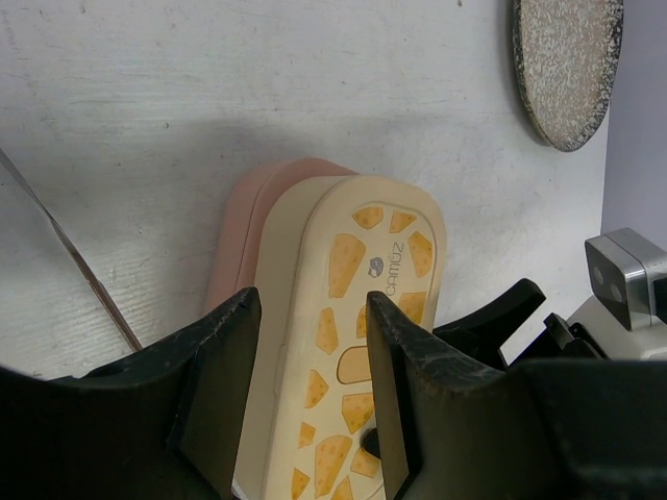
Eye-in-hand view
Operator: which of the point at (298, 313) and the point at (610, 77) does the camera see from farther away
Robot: point at (610, 77)
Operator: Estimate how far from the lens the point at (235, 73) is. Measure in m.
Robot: 0.246
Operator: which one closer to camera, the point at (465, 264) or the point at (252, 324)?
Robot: point at (252, 324)
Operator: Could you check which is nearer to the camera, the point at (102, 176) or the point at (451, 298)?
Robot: point at (102, 176)
